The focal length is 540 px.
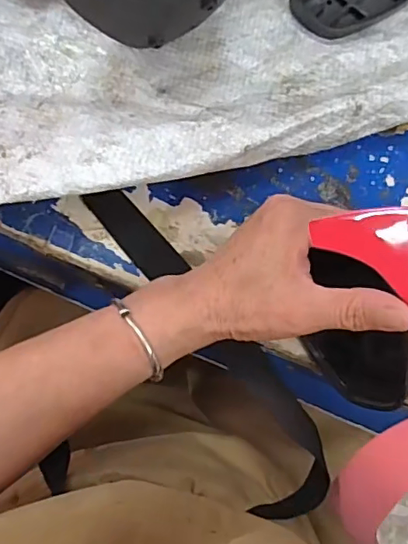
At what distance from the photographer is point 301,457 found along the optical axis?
0.420 meters

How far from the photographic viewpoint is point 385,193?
373mm

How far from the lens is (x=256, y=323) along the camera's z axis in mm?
281

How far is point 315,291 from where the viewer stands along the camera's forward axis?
0.268 m

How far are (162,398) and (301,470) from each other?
141 mm

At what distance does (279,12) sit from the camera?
377mm

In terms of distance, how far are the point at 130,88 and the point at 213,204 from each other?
88mm

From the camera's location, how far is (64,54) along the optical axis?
0.341 meters

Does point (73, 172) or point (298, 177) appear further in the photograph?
point (298, 177)

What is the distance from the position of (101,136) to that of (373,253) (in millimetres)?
166

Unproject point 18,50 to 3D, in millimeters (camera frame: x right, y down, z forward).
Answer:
(-113, -134, 337)

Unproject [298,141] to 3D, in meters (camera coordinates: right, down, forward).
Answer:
(0.059, -0.081, 0.336)

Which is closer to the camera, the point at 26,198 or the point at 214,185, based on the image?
the point at 26,198

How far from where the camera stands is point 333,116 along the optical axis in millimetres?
335

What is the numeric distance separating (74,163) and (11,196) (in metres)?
0.038

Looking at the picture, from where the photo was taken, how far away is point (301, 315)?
27.0cm

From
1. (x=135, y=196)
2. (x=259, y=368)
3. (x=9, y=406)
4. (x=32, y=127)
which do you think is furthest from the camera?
(x=259, y=368)

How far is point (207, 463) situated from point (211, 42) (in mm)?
299

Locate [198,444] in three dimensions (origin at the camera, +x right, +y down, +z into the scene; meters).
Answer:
(-0.004, 0.138, 0.422)

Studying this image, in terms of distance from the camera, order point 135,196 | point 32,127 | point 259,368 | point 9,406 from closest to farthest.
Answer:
point 9,406 → point 32,127 → point 135,196 → point 259,368

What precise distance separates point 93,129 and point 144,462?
23.4 cm

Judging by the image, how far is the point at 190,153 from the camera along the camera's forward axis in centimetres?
31.5

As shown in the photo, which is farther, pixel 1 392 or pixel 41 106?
pixel 41 106
